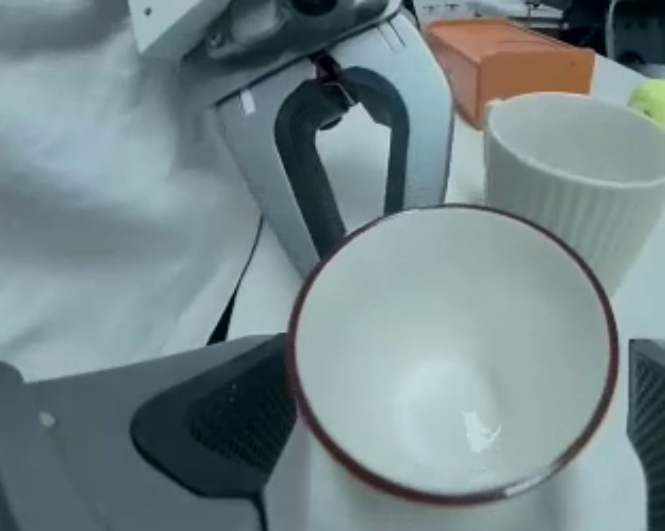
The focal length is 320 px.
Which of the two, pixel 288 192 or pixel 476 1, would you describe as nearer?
pixel 288 192

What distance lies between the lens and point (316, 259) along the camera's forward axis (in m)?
0.141

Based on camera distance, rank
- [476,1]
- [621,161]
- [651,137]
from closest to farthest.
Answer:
[651,137] < [621,161] < [476,1]

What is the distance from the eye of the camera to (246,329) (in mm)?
203

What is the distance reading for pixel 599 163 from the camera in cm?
12.6

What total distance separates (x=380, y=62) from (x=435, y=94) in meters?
0.026

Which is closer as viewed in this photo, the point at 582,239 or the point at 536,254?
the point at 536,254

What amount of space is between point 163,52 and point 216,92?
2.8cm

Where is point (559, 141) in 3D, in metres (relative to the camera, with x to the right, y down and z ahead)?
(0.120, -0.064, 0.136)

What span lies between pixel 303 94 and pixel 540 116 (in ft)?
0.397

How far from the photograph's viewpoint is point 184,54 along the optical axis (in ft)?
0.422

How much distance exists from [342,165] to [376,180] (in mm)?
44

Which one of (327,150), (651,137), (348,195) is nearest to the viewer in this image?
(651,137)

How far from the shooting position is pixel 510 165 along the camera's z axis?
104 millimetres

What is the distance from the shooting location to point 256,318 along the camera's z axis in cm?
20.6

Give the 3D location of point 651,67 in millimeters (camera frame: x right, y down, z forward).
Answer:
(632, -390, 359)

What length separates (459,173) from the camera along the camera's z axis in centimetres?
25.4

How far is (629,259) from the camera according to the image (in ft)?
0.336

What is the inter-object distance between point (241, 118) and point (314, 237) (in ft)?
0.195

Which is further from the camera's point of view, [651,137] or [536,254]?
[651,137]

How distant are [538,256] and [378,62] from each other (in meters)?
0.098

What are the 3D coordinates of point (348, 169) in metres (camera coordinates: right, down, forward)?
(0.012, -0.086, 0.291)

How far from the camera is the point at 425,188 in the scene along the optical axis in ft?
0.399
